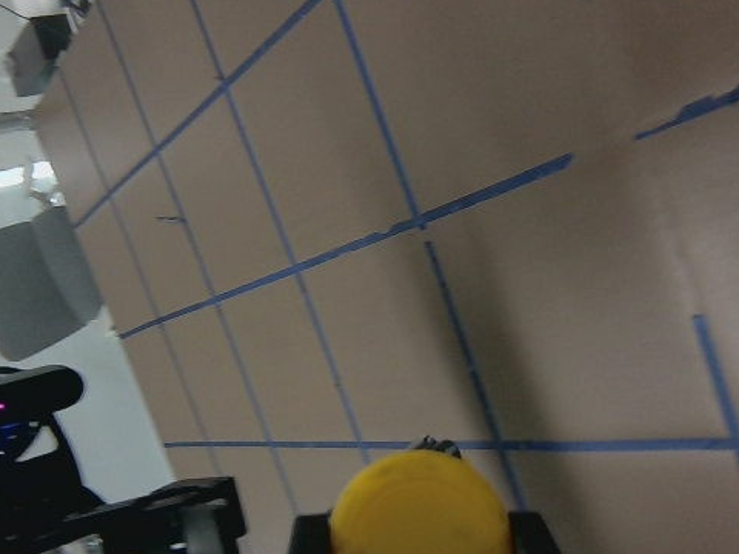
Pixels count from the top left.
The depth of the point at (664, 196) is 50.9 cm.
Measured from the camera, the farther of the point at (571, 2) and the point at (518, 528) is the point at (571, 2).
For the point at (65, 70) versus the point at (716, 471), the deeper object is the point at (65, 70).
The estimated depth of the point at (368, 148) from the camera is 72.2 cm.
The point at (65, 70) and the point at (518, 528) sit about 128.1 cm from each other.
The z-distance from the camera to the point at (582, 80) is 52.8 cm.
